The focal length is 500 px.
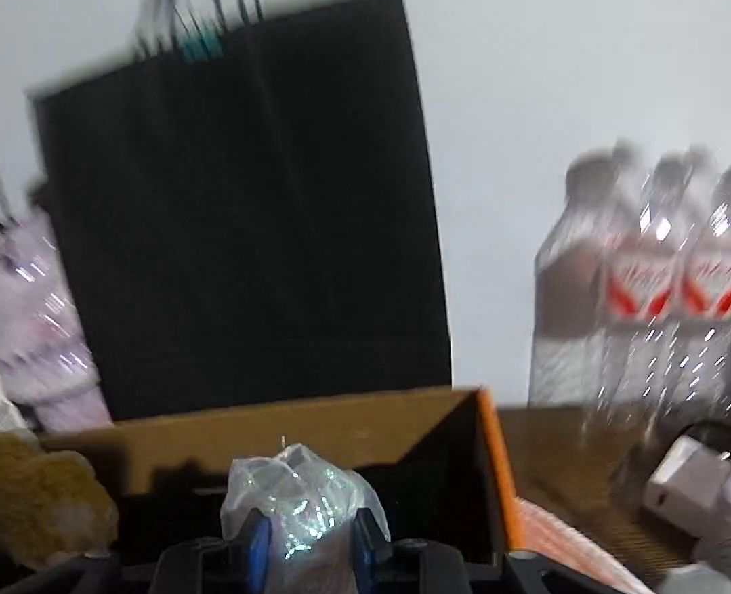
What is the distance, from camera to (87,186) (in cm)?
29.5

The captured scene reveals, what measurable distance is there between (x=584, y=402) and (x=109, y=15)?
0.530 meters

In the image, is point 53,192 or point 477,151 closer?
point 53,192

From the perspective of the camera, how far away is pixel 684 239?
33.2cm

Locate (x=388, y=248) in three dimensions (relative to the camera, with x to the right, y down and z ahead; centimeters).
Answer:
(1.3, -2.7, 27.7)

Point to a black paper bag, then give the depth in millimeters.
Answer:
(240, 204), 291 millimeters

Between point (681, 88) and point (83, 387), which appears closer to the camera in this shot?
point (681, 88)

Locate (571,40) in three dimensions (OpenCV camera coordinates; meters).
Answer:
(0.150, -0.192, 0.311)

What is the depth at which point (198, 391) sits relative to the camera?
0.340 meters

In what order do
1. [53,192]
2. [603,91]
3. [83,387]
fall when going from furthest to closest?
[83,387] > [603,91] > [53,192]

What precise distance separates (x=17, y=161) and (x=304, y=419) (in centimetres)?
38.1

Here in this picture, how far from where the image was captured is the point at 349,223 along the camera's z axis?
0.910ft

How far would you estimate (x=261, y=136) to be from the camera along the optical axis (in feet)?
0.897

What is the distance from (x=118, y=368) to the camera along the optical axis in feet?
1.120

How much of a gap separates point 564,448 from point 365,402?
209 mm

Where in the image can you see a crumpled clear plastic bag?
(301, 523)

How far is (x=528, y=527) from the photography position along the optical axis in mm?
237

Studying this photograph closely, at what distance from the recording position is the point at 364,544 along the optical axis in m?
0.102

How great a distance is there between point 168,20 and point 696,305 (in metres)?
0.453
